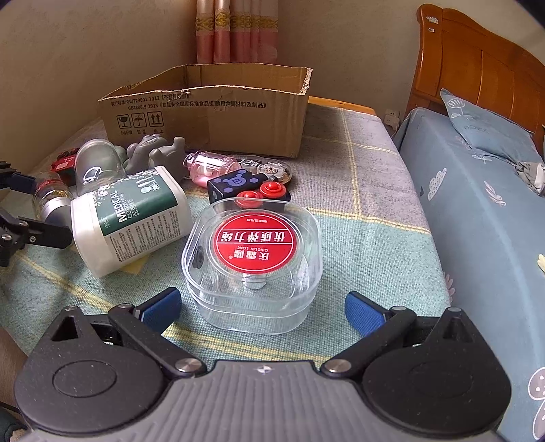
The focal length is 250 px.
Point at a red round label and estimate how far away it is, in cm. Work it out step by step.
Pixel: (250, 243)
Edge pixels: (213, 243), (296, 243)
Size in pixels = 296 - 213 = 83 px
True size ≈ 4.4 cm
Depth = focal length × true size / size in pixels = 250 × 4.4 / 83 = 13.3 cm
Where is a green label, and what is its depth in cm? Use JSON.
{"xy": [137, 197], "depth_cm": 15.6}
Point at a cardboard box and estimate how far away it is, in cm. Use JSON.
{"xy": [250, 108], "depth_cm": 23.1}
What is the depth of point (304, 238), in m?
0.142
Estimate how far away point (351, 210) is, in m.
0.219
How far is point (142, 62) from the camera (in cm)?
49.2
